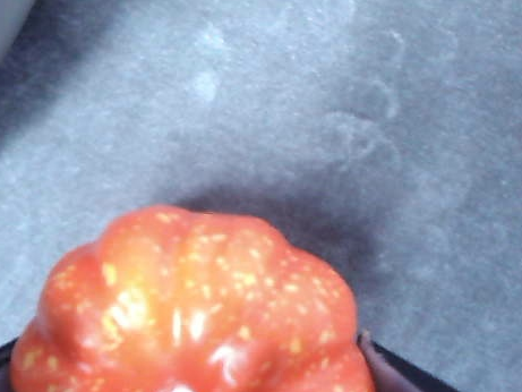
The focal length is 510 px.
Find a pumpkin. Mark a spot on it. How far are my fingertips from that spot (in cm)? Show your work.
Where the fingertips would meet: at (194, 349), depth ≈ 13.4 cm
Pumpkin: at (191, 359), depth ≈ 9.9 cm
Ahead = object depth − fingertip depth = 9.9 − 13.4 = -3.5 cm
Right of the fingertips ≈ 0.0 cm
Down from the fingertips ≈ -0.5 cm
Total distance = √(ahead² + right² + down²) = √((-3.5)² + 0.0² + (-0.5)²) = 3.5 cm
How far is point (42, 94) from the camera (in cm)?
16.2
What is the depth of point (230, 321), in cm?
9.9
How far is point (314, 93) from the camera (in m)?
0.154
